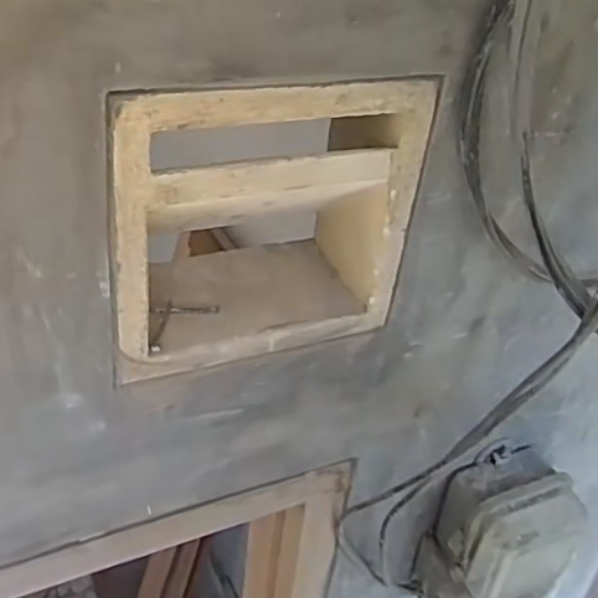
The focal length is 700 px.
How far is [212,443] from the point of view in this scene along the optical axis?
545 mm

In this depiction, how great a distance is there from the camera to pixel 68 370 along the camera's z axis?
44.0 cm

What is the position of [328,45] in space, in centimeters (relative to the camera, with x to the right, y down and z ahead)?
(1.6, -13.8, 36.8)

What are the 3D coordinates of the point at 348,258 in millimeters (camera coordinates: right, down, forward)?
(37, -31, 531)

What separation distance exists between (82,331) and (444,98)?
26.3cm

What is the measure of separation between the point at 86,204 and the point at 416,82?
204 mm

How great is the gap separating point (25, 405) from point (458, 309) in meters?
0.321

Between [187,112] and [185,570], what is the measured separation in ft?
7.128

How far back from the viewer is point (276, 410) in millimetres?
551

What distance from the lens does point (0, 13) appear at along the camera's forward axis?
0.294 meters

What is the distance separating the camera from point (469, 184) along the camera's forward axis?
0.466m

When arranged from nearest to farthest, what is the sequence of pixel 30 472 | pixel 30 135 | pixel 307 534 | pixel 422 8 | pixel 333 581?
pixel 30 135 < pixel 422 8 < pixel 30 472 < pixel 307 534 < pixel 333 581

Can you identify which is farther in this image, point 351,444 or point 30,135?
point 351,444

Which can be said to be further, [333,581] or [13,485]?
[333,581]

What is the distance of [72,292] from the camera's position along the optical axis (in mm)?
405

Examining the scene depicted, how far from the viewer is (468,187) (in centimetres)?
47.1

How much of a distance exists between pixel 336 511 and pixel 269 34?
470mm

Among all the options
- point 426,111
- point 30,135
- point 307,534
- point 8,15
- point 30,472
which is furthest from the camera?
point 307,534

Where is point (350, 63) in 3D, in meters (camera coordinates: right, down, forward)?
(0.029, -0.132, 0.380)

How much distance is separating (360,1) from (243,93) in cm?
8.0

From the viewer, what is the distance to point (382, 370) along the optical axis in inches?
22.40

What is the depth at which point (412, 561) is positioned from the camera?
2.583ft

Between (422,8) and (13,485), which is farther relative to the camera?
(13,485)
